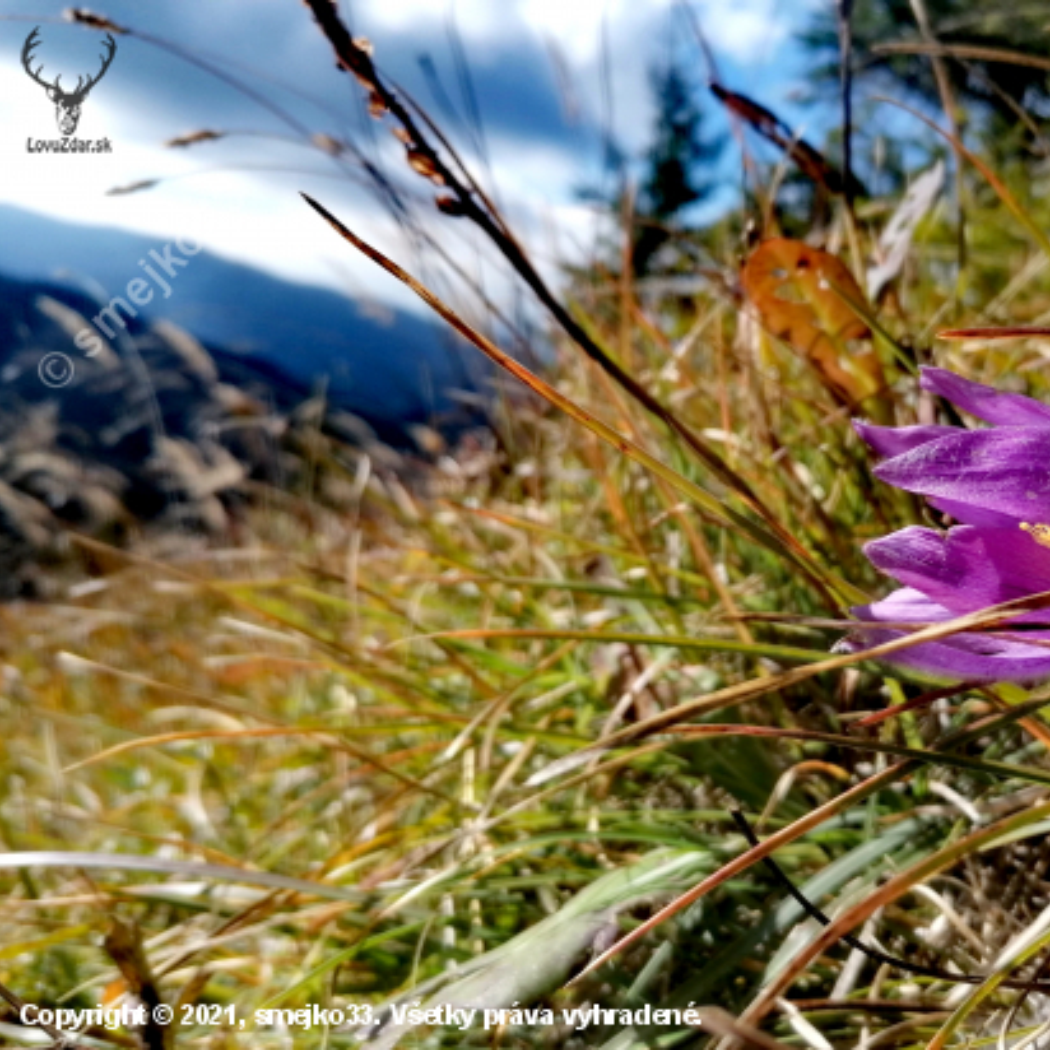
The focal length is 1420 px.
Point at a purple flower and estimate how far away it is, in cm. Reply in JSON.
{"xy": [1005, 531], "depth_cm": 19.6}
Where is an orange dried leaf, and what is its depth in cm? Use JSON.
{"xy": [814, 312], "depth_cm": 34.6}
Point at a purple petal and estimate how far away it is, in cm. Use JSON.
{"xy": [1000, 572], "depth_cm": 19.6}
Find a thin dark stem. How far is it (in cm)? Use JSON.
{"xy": [979, 979], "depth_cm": 21.2}
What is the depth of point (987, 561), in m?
0.196
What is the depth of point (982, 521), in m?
0.196
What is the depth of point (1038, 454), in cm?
19.4
